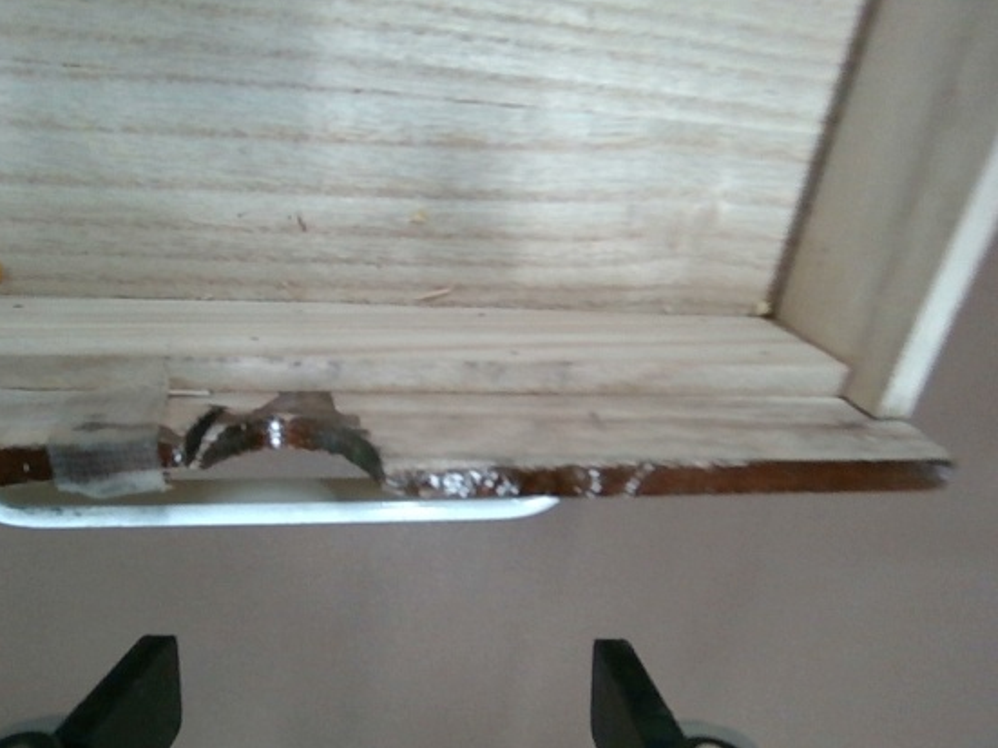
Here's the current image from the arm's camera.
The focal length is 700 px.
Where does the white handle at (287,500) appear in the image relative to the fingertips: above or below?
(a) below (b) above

b

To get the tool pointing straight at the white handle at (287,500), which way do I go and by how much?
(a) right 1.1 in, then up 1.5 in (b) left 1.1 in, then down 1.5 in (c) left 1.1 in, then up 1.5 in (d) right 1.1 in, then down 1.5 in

c

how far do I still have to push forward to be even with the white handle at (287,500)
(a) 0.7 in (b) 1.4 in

b

